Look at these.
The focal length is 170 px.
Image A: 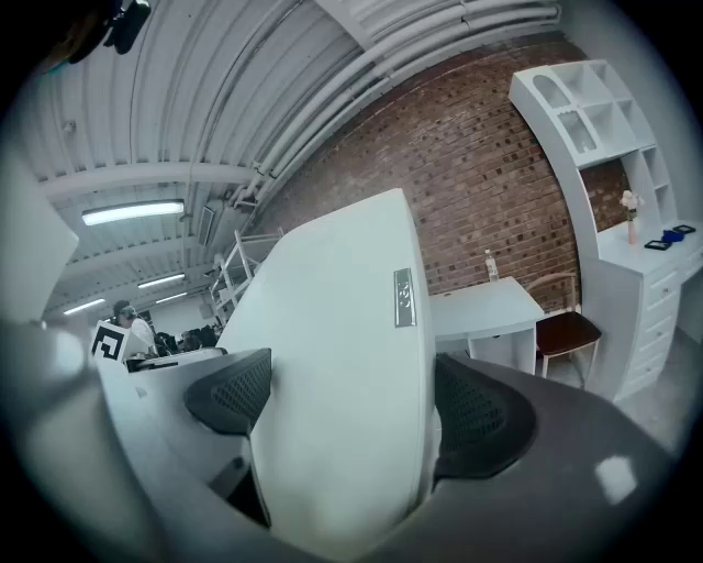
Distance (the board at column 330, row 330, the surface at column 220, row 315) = 477.8 cm.
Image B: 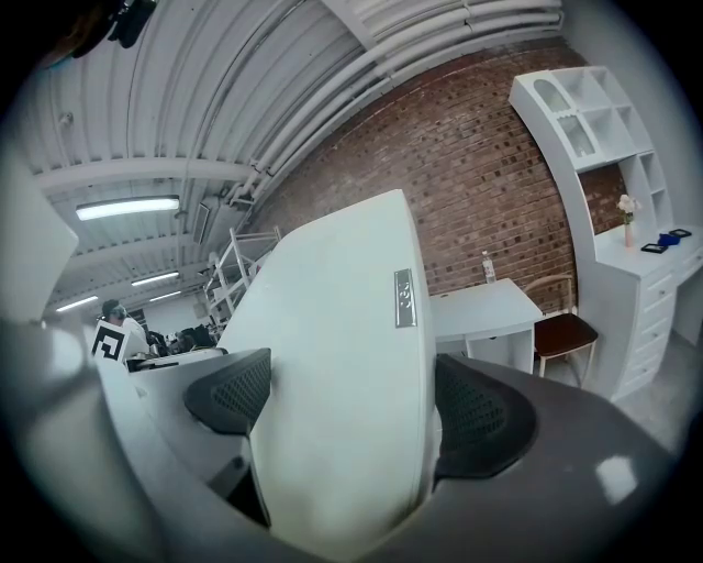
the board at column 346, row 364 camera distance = 7.4 cm.
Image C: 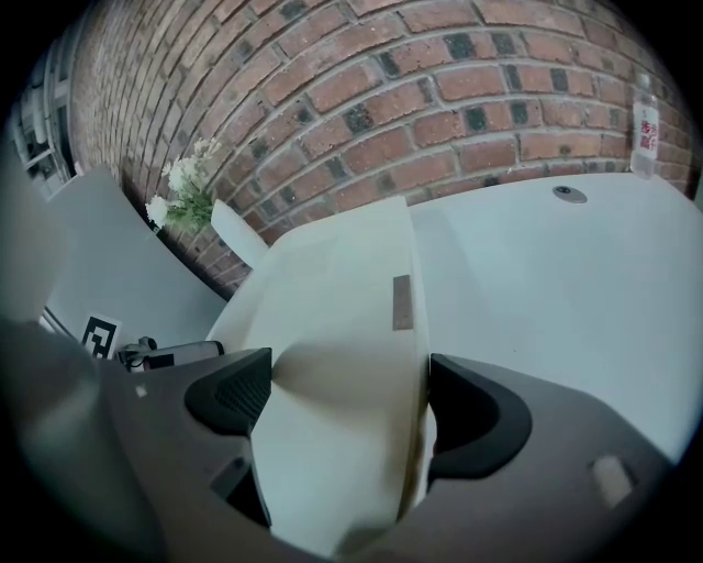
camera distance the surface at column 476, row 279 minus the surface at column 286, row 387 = 6.6 cm.
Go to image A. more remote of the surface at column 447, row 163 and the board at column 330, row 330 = The surface at column 447, row 163.
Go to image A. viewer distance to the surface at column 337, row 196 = 155.6 cm.
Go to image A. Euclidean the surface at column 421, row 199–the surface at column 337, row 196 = 80.9 cm.
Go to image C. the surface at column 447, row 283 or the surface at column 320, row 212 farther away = The surface at column 320, row 212.
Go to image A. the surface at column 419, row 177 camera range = 111.1 cm.
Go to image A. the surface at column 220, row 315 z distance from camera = 346.5 cm.
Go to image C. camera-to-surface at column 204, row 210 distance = 27.2 cm.
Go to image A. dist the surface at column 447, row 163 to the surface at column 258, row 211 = 271.5 cm.
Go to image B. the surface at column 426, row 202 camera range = 112.4 cm.
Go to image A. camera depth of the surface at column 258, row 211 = 247.6 cm.
